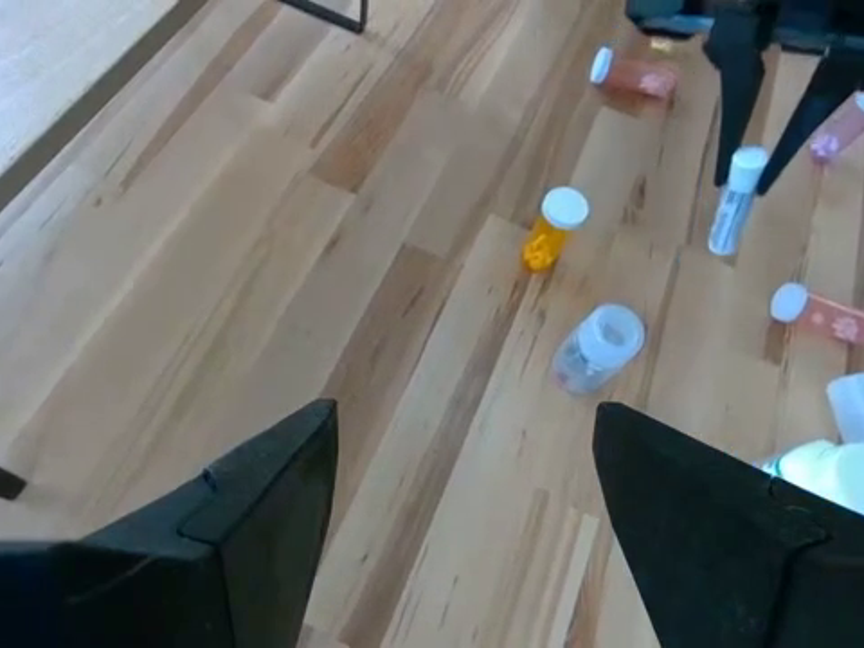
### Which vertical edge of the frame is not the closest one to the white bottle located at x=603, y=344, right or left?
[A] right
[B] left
B

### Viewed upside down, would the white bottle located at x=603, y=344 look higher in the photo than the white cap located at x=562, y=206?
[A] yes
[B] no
A

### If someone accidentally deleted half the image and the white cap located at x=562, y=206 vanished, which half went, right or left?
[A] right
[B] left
A

